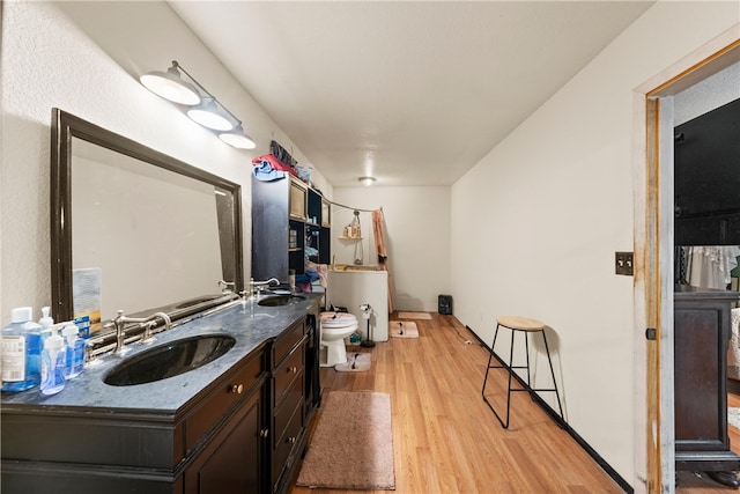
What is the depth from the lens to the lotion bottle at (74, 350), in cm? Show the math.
Edge pixels: (72, 322), (76, 376)
Physical size across the view ~ 16.2 cm
Size in the image = sqrt((76 - 72)**2 + (376 - 322)**2) = 54 px
Focal length ~ 270 px
Distance from the camera = focal length * physical size / size in the image = 270 * 16.2 / 54 = 81.0 cm
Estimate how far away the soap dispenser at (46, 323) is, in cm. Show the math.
Edge pixels: (42, 307), (49, 336)
Physical size across the view ~ 8.6 cm
Size in the image = sqrt((49 - 42)**2 + (336 - 307)**2) = 30 px
Distance from the camera = focal length * physical size / size in the image = 270 * 8.6 / 30 = 77.4 cm
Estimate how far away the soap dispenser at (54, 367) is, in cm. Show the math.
Edge pixels: (54, 331), (51, 395)
Physical size across the view ~ 17.3 cm
Size in the image = sqrt((54 - 51)**2 + (395 - 331)**2) = 64 px
Distance from the camera = focal length * physical size / size in the image = 270 * 17.3 / 64 = 73.0 cm
